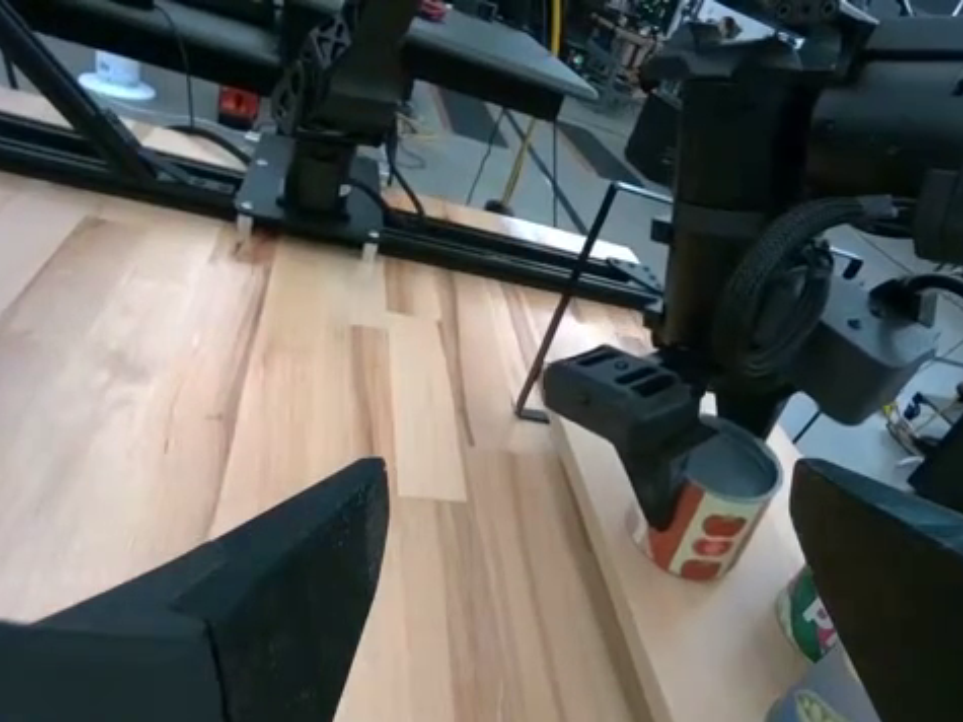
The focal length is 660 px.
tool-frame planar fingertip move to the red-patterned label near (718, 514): 7.4 cm to the right, 11.8 cm down
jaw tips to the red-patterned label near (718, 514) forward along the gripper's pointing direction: 17.1 cm
